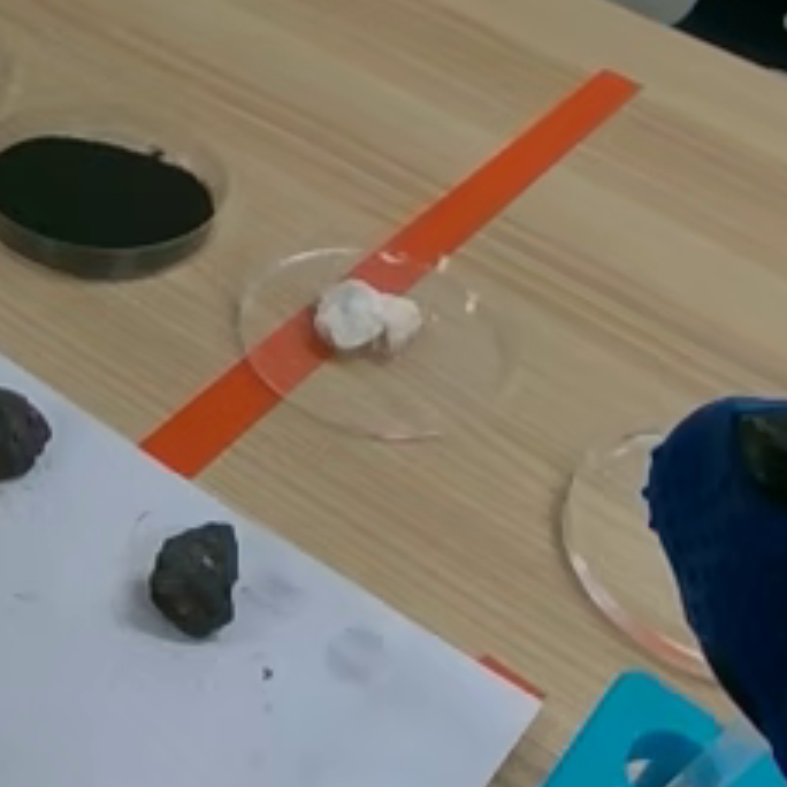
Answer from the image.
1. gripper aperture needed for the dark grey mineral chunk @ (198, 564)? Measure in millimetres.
I'd say 23 mm.
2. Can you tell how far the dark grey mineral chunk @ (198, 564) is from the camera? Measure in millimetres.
I'd estimate 351 mm.
